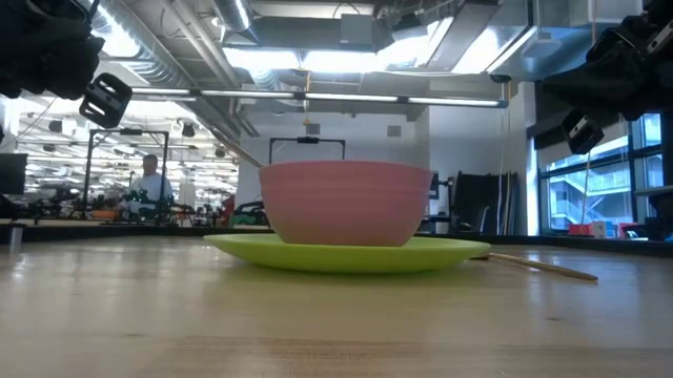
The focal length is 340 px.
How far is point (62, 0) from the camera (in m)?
0.346
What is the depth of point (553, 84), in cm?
36.2
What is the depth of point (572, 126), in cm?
45.5
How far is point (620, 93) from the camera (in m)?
0.344
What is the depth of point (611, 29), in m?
0.394
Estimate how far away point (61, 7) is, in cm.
34.7
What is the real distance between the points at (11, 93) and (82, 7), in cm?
11.3
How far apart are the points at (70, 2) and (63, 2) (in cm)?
0.7
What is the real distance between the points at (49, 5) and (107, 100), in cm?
9.7
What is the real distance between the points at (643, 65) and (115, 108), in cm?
55.4
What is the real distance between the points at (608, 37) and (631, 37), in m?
0.025
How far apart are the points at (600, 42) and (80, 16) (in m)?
0.585
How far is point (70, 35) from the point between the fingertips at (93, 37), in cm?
1.5
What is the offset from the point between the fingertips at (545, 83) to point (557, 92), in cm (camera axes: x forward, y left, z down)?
-0.2, -1.3, 1.1
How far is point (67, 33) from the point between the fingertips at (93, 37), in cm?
1.7
